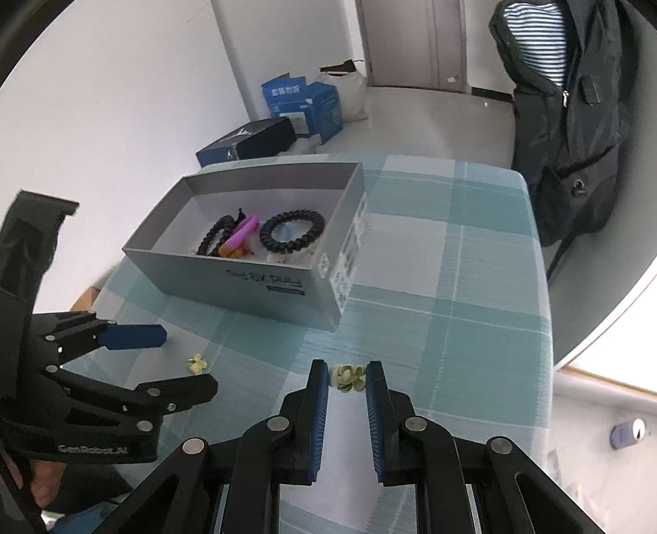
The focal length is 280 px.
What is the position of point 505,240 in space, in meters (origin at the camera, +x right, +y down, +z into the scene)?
(0.137, -0.024, 0.189)

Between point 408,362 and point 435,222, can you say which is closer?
point 408,362

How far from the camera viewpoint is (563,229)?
314 mm

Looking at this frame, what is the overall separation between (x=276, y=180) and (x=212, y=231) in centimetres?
8.8

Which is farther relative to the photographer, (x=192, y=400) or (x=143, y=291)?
(x=143, y=291)

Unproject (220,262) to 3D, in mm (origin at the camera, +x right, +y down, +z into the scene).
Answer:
(-60, -4, 148)

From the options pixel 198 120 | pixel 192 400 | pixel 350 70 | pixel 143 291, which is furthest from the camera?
pixel 350 70

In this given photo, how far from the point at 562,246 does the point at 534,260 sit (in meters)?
0.40

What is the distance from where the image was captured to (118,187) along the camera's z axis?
0.77 meters

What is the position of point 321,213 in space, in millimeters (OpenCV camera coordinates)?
(-6, -44, 227)

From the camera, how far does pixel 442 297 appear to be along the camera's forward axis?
17.2 centimetres

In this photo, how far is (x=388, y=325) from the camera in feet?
0.55

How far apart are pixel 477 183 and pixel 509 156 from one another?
3.769 ft

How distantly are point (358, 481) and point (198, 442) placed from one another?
92mm

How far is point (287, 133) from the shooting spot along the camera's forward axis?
3.572 feet

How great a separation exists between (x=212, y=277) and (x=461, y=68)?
7.958 feet

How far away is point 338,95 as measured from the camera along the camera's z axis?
1319mm

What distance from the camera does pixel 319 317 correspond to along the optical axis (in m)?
0.16

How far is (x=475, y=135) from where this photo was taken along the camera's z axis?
1.22 metres

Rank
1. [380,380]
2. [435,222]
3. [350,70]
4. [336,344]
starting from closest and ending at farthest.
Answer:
[380,380]
[336,344]
[435,222]
[350,70]

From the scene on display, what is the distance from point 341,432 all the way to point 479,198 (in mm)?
222

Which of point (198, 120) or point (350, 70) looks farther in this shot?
point (350, 70)

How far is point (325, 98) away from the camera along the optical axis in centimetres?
122.6
